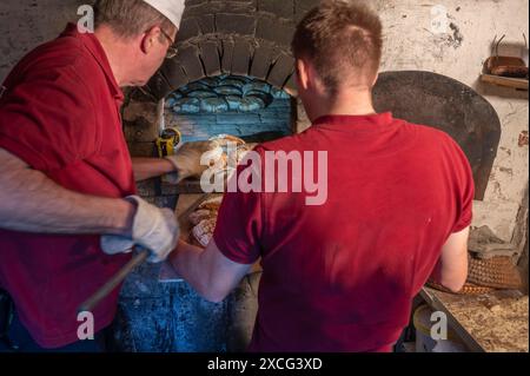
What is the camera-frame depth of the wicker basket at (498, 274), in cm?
209.2
